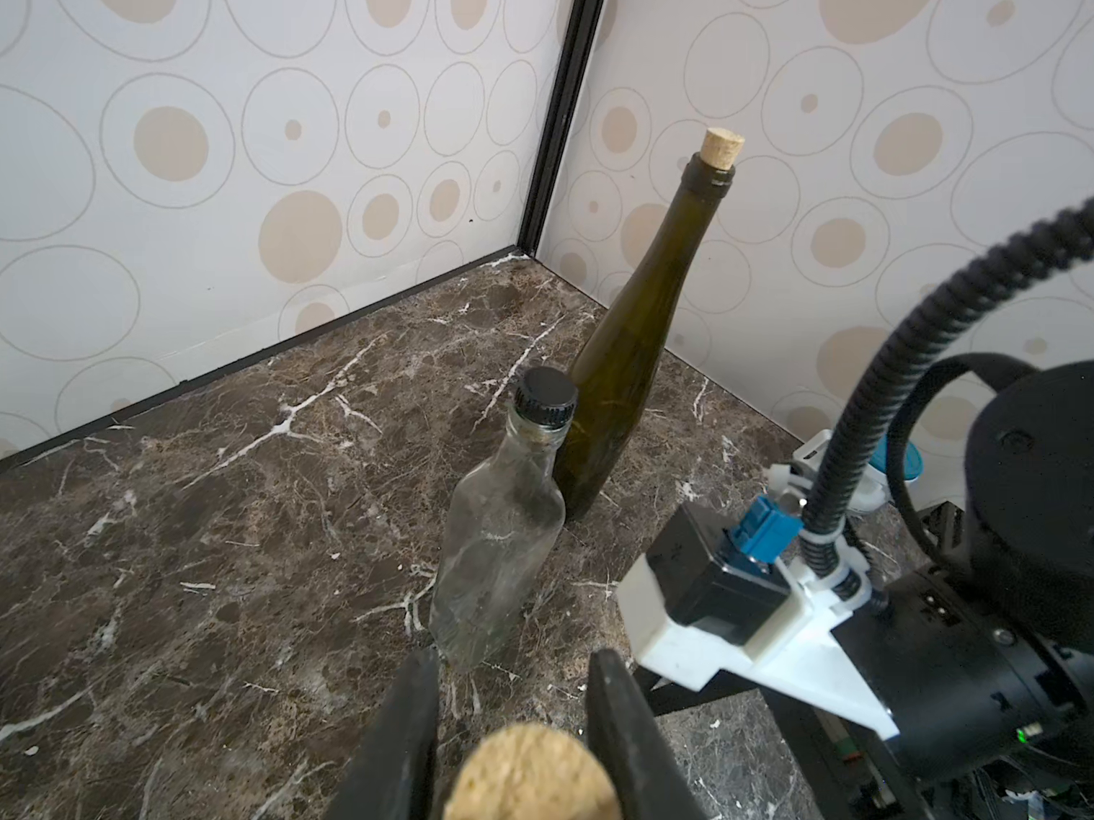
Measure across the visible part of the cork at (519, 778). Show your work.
Real size: about 2.0 cm
Edges: (455, 778), (610, 778)
Apparent size = 610 - 455 = 155 px
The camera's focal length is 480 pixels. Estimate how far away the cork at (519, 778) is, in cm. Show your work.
Depth = focal length * real size / apparent size = 480 * 2.0 / 155 = 6.2 cm
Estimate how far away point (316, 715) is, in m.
0.346
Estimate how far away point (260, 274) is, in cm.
54.4
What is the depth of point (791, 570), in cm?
16.6
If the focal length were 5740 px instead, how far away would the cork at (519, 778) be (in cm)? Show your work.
Depth = focal length * real size / apparent size = 5740 * 2.0 / 155 = 74.1 cm
